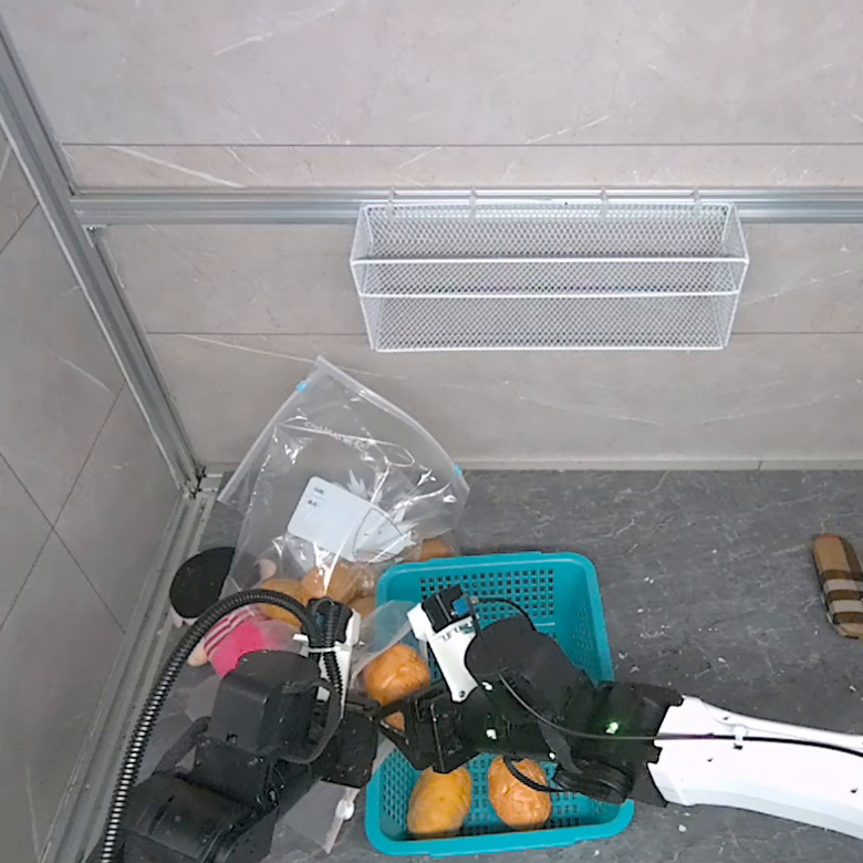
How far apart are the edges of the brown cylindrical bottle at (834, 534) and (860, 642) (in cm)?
16.1
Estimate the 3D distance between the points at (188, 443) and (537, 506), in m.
0.536
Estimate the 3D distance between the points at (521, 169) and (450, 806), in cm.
70.7
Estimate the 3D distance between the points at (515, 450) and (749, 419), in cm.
35.6
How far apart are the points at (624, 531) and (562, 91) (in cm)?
56.7
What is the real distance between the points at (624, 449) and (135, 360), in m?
0.701
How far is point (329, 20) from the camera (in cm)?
79.6
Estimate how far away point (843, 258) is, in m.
1.004
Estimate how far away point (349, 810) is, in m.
0.715
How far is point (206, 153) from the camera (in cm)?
90.1
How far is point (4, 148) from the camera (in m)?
0.859
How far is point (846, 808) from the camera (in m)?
0.490
